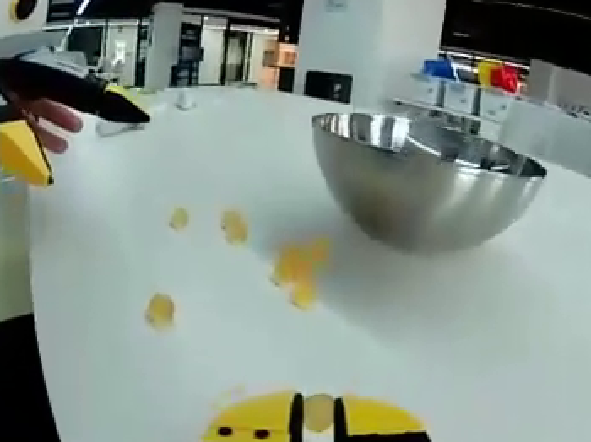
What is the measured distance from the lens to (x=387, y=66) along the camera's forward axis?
278.4 centimetres

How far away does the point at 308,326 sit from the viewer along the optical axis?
193 mm

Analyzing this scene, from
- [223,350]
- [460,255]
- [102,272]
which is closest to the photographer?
[223,350]

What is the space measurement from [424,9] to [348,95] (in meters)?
1.219

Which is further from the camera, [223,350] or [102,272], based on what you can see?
[102,272]

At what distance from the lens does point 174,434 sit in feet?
0.391

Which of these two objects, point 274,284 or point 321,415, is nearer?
point 321,415

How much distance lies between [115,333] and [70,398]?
0.050 m

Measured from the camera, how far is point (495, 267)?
0.900 ft

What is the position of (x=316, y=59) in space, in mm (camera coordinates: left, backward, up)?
(-190, -3192, 1558)

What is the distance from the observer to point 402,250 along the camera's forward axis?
0.287m

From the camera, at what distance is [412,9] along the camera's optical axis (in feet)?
8.918

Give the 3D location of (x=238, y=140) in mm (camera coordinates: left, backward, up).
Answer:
(100, -612, 141)

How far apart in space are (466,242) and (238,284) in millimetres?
160

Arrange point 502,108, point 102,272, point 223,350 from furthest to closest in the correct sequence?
1. point 502,108
2. point 102,272
3. point 223,350

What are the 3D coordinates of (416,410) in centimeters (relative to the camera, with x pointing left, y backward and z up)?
(-5.4, -14.0, -8.7)

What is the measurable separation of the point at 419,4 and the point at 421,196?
3.405 m

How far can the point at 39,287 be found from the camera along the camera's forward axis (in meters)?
0.188

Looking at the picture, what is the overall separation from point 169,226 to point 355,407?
0.232 m

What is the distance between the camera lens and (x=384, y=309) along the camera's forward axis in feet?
0.696

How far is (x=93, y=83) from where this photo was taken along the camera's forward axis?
25.0 cm

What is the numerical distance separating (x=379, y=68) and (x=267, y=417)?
9.945ft

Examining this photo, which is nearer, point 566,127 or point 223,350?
point 223,350
